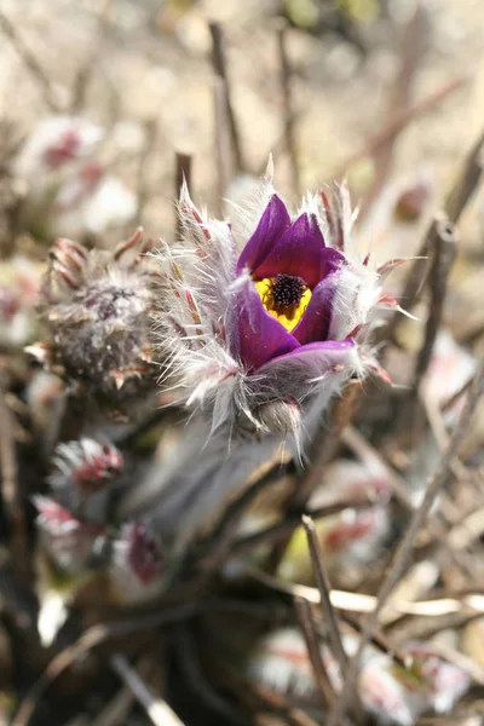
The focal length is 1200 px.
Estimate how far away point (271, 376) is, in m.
0.23
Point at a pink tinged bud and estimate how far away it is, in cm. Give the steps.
Position in the image: (137, 564)
Endpoints: (137, 522), (137, 601)
Size in pixels = 601 − 522 = 79 px
Physical size ≈ 1.9 cm
Distance from the camera = focal length × physical size ÷ size in pixels = 1200 × 1.9 ÷ 79 = 28.9 cm
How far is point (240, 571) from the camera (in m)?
0.31
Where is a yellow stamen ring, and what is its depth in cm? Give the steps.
Position in the image: (282, 310)
Endpoints: (255, 283), (301, 316)
Size in pixels = √((301 − 255)² + (316 − 283)²) = 57 px
Physical size ≈ 1.1 cm
Distance from the camera = focal length × physical size ÷ size in pixels = 1200 × 1.1 ÷ 57 = 23.2 cm
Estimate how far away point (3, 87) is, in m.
0.41
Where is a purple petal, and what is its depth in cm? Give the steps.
Position in the image: (259, 330)
Endpoints: (243, 286), (270, 358)
Size in pixels = √((270 − 243)² + (358 − 286)²) = 77 px
Physical size ≈ 1.5 cm
Distance from the camera = focal length × physical size ÷ size in pixels = 1200 × 1.5 ÷ 77 = 23.4 cm
